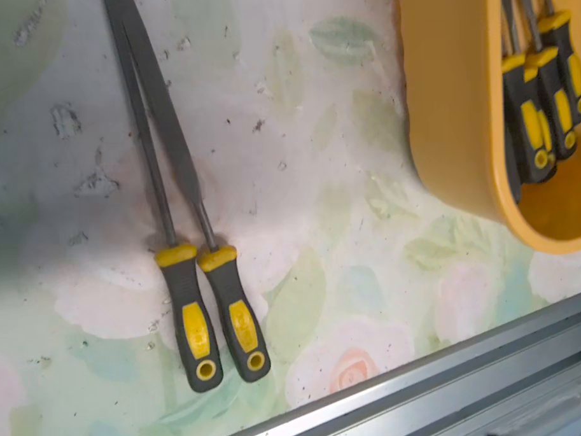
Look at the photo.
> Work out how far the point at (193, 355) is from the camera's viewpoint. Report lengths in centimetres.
17.8 centimetres.
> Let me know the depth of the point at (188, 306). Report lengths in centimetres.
17.6 centimetres.
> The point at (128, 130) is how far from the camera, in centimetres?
16.4 centimetres.
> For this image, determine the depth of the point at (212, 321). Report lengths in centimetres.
19.2 centimetres.
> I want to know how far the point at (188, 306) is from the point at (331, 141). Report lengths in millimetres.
94 millimetres.
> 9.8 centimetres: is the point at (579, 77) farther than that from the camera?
Yes.
